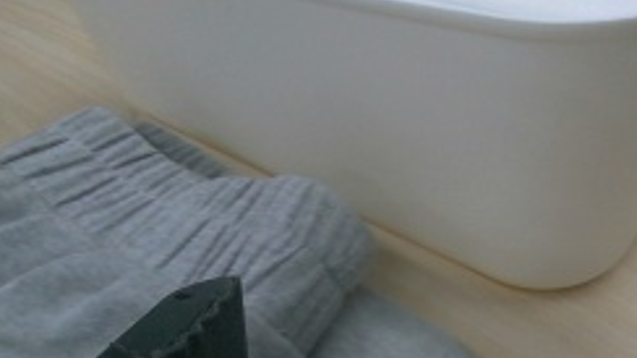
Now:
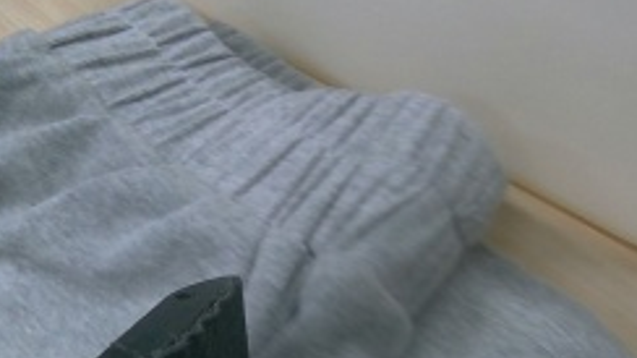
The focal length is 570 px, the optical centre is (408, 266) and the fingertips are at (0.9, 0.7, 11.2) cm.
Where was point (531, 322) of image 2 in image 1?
[401, 349]
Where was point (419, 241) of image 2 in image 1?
[297, 290]
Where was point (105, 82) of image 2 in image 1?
[48, 187]
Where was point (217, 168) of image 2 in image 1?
[143, 248]
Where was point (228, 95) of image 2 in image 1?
[152, 187]
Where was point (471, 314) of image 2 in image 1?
[358, 348]
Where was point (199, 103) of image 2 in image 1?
[129, 196]
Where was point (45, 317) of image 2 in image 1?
out of view
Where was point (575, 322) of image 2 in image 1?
[435, 345]
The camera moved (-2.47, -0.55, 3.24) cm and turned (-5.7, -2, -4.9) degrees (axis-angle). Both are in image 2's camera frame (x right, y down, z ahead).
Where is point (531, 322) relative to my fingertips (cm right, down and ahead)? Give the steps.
Match in image 1: (401, 349)
Lens distortion: small
Corrected for the turn = (401, 349) rotated by (5.7, 2, 4.9) degrees = (416, 292)
Parallax in x = 416 - 531 = -115 px
Pixels from centre = 416 - 408 = 8 px
Depth = (focal length × move right - pixels from centre × move ahead) / parallax = (570 × (-2.47) - 8 × 3.24) / (-115) = (-1407.9 - 25.92) / (-115) = -1433.82 / (-115) = 12.5 cm
Right of the camera = (x - centre x) × depth / focal length = (531 - 408) × 12.5 / 570 = 2.7 cm
Down from the camera = (y - centre y) × depth / focal length = (322 - 266) × 12.5 / 570 = 1.2 cm
From the fingertips = (right, down, depth) - fingertips = (2.7, 1.2, 12.5) - (0.9, 0.7, 11.2) = (1.8, 0.5, 1.3) cm
Between the fingers? maybe
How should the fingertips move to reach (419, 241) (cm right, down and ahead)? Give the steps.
Match in image 1: (297, 290)
Lens distortion: small
Corrected for the turn = (297, 290) rotated by (5.7, 2, 4.9) degrees = (318, 225)
Parallax in x = 318 - 419 = -101 px
Pixels from centre = 318 - 408 = -90 px
Depth = (focal length × move right - pixels from centre × move ahead) / parallax = (570 × (-2.47) - (-90) × 3.24) / (-101) = (-1407.9 - (-291.6)) / (-101) = -1116.3 / (-101) = 11.1 cm
Right of the camera = (x - centre x) × depth / focal length = (419 - 408) × 11.1 / 570 = 0.2 cm
Down from the camera = (y - centre y) × depth / focal length = (241 - 266) × 11.1 / 570 = -0.5 cm
From the fingertips = (right, down, depth) - fingertips = (0.2, -0.5, 11.1) - (0.9, 0.7, 11.2) = (-0.7, -1.2, -0.1) cm
Between the fingers? maybe
